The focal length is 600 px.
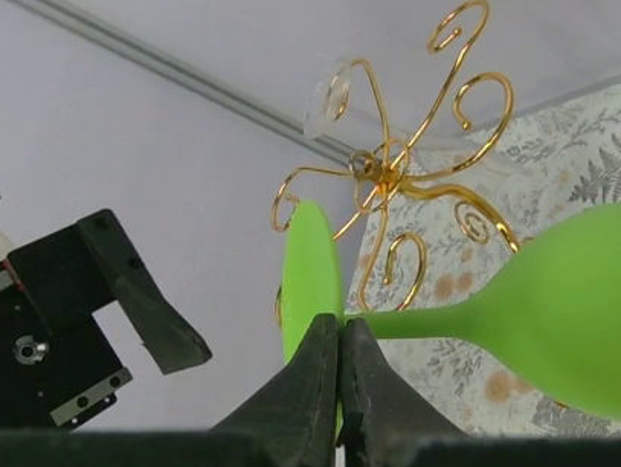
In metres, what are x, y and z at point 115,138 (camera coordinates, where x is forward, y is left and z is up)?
(0.936, 0.298, 0.146)

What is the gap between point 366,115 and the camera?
961 millimetres

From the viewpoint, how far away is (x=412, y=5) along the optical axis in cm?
68.6

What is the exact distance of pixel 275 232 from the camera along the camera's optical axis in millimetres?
1046

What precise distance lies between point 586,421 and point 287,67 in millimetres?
625

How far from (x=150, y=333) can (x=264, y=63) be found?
2.148 feet

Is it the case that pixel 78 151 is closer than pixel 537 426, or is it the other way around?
pixel 537 426

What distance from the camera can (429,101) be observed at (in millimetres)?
869

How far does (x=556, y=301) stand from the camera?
0.177 metres

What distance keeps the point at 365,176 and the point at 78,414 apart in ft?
0.755

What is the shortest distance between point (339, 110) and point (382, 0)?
28.1cm

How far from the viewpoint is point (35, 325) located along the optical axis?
0.334 m

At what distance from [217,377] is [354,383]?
0.915m

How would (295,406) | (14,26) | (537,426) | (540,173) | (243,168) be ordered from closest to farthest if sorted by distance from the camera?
(295,406), (537,426), (540,173), (14,26), (243,168)

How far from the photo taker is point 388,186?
1.352ft

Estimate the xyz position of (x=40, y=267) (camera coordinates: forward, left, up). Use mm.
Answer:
(333, 147, -19)

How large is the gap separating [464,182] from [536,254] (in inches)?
27.38

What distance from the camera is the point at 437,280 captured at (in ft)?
2.737

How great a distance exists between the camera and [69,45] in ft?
3.007

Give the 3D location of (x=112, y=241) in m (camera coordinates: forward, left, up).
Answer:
(0.342, 0.111, -0.005)

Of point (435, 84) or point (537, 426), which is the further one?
point (435, 84)

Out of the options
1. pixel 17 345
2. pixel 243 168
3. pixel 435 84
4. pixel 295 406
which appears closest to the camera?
pixel 295 406
